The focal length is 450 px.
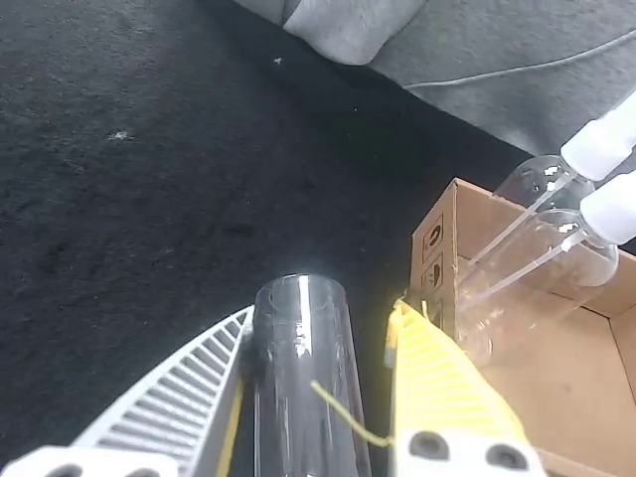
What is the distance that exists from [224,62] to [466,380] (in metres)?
0.328

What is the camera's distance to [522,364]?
267mm

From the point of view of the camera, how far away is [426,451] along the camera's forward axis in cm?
7.9

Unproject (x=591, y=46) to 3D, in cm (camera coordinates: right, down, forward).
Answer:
(21.2, -14.0, 33.7)

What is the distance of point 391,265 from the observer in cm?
28.4

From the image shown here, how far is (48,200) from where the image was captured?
23.1 cm

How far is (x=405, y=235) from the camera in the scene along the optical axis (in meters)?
0.307

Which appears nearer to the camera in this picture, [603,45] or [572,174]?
[572,174]

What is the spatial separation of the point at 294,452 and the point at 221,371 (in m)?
0.025

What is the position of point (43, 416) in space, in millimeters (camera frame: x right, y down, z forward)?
(-101, 70, 173)

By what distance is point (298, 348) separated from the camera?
0.123 m

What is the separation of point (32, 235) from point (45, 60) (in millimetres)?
142

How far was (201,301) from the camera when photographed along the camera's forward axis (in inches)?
8.85

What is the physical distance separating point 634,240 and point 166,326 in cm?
40.7

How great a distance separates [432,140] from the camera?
0.395 meters

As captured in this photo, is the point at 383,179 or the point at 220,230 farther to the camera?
the point at 383,179

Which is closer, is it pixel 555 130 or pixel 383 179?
pixel 383 179
